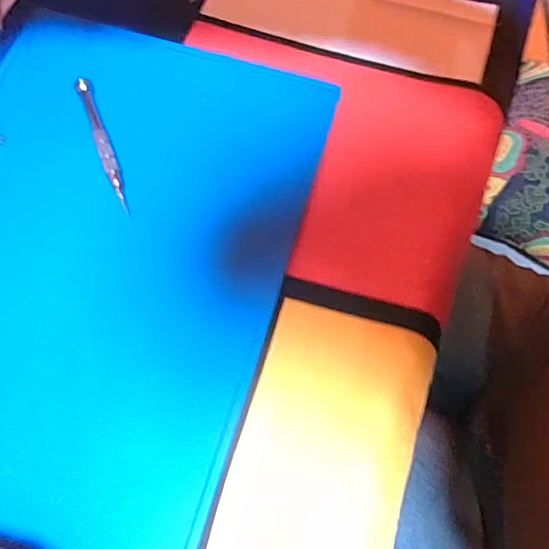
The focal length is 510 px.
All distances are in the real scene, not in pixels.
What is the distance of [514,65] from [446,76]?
76mm

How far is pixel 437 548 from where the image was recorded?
1.308 ft

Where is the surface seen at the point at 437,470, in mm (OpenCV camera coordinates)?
(137, 165, 427)

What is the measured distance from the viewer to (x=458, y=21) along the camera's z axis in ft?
1.211

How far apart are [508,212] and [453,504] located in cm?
77.9

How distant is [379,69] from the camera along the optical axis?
356 millimetres

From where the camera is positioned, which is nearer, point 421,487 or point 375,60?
point 375,60

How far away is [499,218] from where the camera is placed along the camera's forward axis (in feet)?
3.452

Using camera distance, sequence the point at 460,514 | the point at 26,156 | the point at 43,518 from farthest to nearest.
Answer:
the point at 460,514 → the point at 26,156 → the point at 43,518

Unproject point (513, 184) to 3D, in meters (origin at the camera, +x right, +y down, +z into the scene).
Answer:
(0.496, -0.187, 1.050)

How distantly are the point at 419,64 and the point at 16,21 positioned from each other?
11.07 inches

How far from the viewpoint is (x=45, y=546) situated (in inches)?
10.05

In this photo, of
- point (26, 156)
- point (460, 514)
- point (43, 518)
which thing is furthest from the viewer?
point (460, 514)

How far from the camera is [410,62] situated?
14.14 inches

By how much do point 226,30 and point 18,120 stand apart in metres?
0.157

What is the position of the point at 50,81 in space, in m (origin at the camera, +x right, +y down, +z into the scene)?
(-0.152, -0.131, 0.343)

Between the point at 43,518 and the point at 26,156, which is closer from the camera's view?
the point at 43,518

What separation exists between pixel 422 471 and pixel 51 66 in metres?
0.423

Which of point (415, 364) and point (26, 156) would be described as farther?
point (26, 156)

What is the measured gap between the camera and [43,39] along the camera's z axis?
1.143ft

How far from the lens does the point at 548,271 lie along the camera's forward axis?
1.085m

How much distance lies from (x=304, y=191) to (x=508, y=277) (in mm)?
271

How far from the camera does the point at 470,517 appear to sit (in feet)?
1.333
